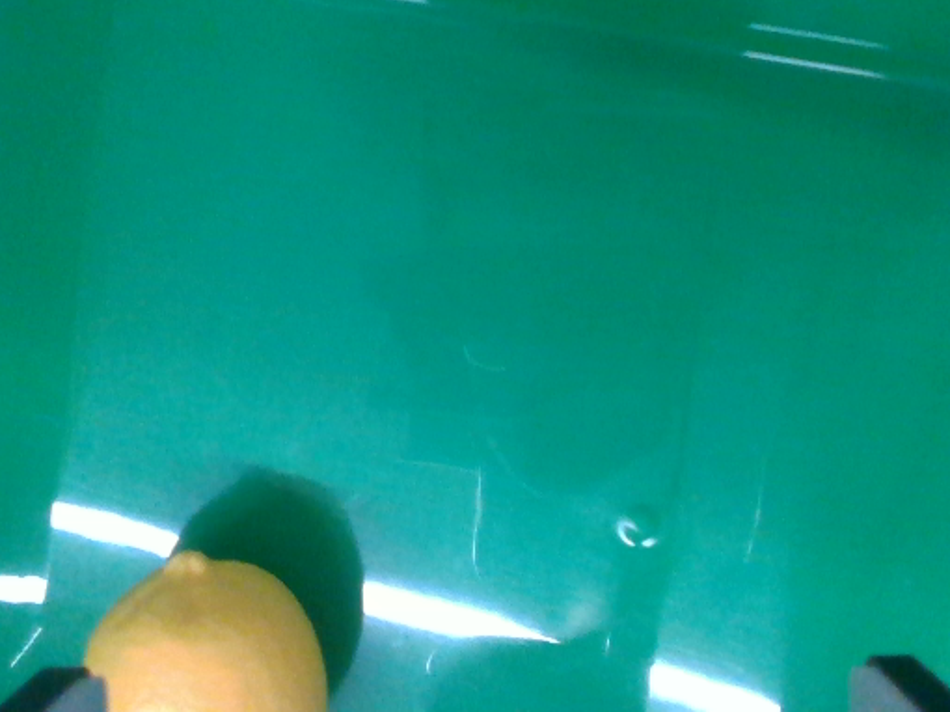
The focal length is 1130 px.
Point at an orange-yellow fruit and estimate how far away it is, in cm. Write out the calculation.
Location: (207, 636)
Edges: (95, 631), (312, 631)
Span in pixels = 312 - 95 = 217 px
Actual span ~ 4.6 cm
Depth = focal length * actual span / span in pixels = 1130 * 4.6 / 217 = 24.0 cm
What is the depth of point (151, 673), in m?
0.235
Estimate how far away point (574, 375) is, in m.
0.276
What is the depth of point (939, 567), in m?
0.276
